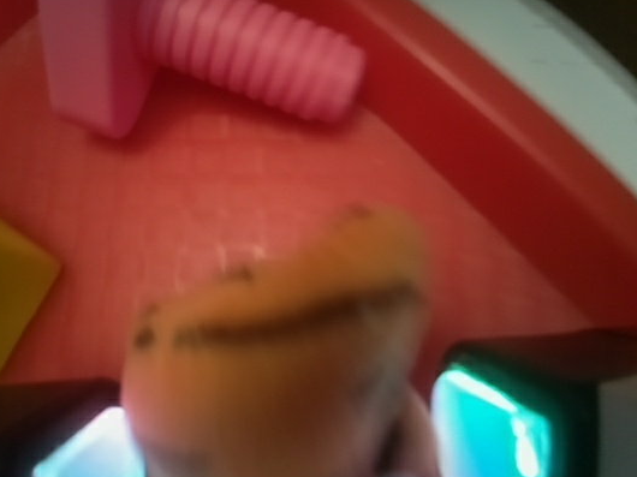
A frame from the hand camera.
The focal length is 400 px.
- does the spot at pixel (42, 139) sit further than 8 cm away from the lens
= yes
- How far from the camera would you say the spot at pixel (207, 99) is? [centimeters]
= 11
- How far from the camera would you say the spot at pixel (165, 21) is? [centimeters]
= 9
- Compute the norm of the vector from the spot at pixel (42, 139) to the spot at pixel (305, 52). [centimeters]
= 8
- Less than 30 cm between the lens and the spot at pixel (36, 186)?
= yes
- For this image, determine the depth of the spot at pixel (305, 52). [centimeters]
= 10
